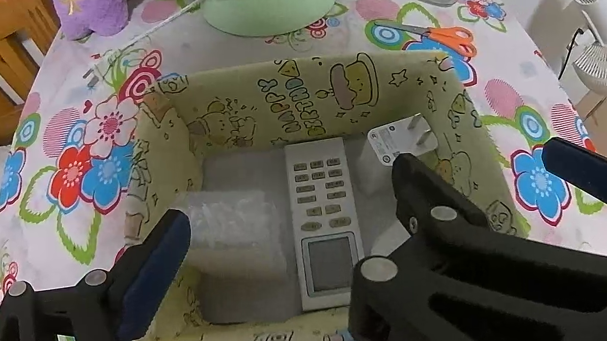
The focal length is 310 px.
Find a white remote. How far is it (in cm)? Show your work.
Pixel: (324, 218)
Edges: (292, 227), (358, 220)
Size in pixels = √((358 - 292)² + (227 - 220)²) = 66 px
Real size ≈ 4.4 cm
Depth = focal length · real size / size in pixels = 310 · 4.4 / 66 = 20.7 cm
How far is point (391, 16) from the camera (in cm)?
35.9
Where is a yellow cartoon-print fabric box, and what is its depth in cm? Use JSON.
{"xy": [403, 76], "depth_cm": 20.1}
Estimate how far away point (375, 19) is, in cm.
35.5
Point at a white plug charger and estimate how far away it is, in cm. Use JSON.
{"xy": [398, 139], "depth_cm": 19.6}
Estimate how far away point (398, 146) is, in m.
0.193
